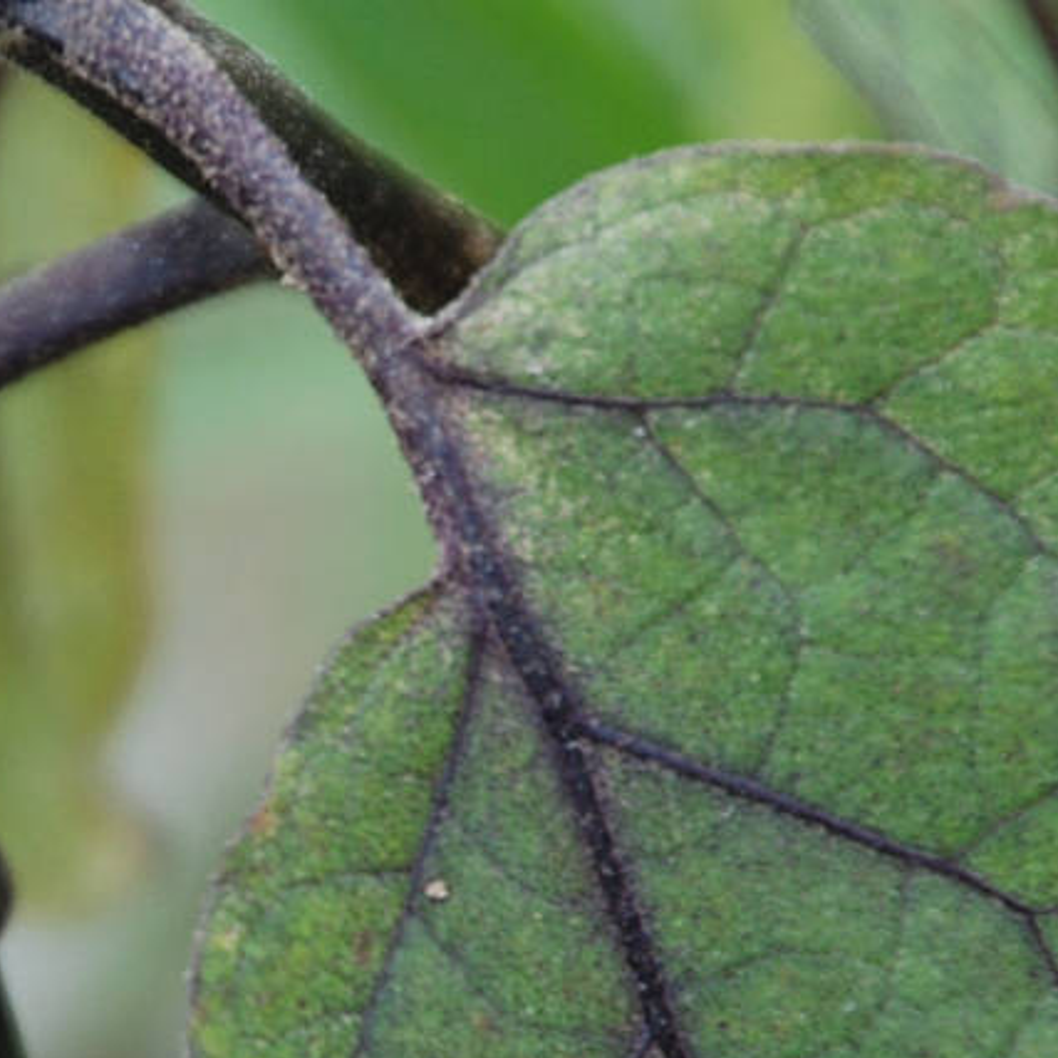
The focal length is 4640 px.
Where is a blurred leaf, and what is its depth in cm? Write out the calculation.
Pixel: (60, 526)
Edge pixels: (48, 92), (60, 908)
Apparent size = √((60 - 48)² + (908 - 92)²) = 816 px
Physical size ≈ 7.8 cm
Distance from the camera = focal length × physical size / apparent size = 4640 × 7.8 / 816 = 44.4 cm
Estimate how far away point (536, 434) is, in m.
0.273
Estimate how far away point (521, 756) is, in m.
0.271
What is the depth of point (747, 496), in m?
0.271
